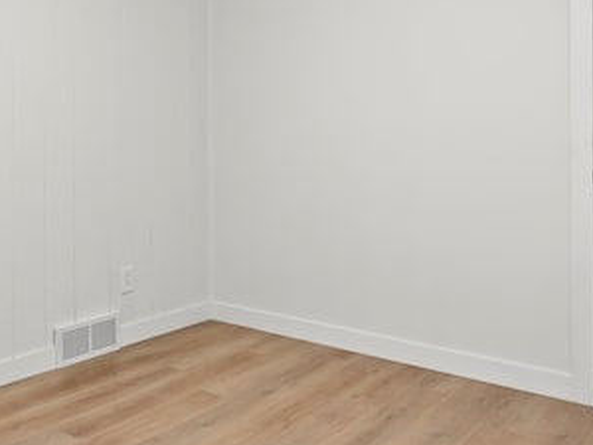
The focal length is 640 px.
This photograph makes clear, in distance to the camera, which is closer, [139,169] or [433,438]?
[433,438]

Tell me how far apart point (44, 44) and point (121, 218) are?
111 cm

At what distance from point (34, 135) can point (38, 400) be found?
4.28 feet

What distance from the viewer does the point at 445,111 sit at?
136 inches

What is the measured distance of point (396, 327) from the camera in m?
3.73

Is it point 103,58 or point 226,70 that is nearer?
point 103,58

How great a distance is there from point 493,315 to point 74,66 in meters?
2.55

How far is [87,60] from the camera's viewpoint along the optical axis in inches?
136

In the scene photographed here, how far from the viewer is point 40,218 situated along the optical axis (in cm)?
327

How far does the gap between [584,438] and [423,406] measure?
2.07ft

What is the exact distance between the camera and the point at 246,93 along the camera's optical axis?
4.20 meters

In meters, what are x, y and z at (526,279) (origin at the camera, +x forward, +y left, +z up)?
(3.31, -1.08, -0.26)

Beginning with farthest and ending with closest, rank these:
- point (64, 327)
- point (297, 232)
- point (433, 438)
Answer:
point (297, 232)
point (64, 327)
point (433, 438)

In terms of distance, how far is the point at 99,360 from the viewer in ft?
11.7

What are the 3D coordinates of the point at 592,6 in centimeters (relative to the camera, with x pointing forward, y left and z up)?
(299, -131, 98)

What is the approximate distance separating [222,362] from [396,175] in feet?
4.63

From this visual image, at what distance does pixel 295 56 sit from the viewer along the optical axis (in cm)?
396

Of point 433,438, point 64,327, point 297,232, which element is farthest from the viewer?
point 297,232

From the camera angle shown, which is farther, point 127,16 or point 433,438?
point 127,16

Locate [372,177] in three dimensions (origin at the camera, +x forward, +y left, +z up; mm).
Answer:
(3745, -417, 273)

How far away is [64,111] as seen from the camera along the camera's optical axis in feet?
11.0

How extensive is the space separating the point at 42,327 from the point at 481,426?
7.07 feet

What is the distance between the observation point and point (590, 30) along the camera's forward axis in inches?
118
